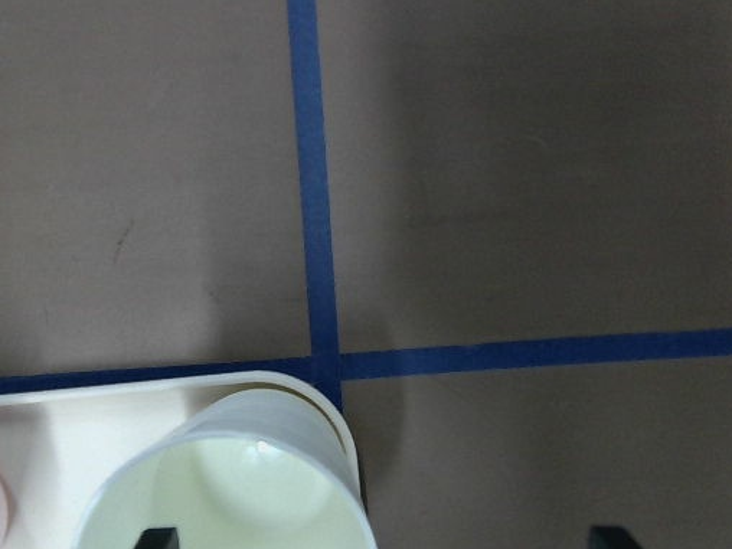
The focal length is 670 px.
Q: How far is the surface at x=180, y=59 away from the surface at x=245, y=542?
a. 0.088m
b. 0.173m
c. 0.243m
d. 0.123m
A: b.
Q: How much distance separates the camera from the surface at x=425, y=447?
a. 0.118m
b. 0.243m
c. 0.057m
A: b.
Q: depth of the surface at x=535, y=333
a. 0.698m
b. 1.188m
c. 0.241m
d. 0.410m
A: c.
